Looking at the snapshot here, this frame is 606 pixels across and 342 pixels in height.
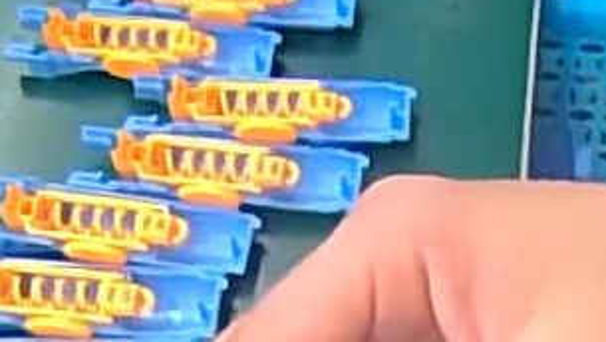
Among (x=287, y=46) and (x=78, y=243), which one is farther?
(x=287, y=46)

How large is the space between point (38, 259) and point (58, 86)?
6.8 cm

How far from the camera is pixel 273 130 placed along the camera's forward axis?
324 mm

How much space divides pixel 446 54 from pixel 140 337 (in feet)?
0.391

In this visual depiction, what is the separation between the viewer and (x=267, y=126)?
1.068 ft

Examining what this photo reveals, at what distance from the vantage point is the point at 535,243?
0.706 ft

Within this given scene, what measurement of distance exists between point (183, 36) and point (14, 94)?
5.7 centimetres

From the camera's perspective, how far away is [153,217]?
12.25 inches

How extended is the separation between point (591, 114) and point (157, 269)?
17.9 cm

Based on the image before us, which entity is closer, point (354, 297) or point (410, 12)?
point (354, 297)

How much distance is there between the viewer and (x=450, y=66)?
13.56 inches

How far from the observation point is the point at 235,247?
31.3 cm

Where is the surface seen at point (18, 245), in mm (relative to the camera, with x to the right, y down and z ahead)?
(-74, 19, 315)

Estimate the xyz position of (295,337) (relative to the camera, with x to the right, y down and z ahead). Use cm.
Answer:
(-0.1, 2.8, 20.5)

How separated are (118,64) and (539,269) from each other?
166 mm

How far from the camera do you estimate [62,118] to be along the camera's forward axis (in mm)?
358

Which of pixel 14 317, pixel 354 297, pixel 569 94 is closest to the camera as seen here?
pixel 354 297

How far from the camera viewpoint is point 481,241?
21.5 centimetres

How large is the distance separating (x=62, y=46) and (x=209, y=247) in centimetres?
7.8

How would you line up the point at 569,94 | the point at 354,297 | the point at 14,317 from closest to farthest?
1. the point at 354,297
2. the point at 14,317
3. the point at 569,94

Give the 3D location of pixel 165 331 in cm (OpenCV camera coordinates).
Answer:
(-3.4, 4.0, 30.3)

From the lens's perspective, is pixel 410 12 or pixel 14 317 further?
pixel 410 12

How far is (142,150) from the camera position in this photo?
0.324 m
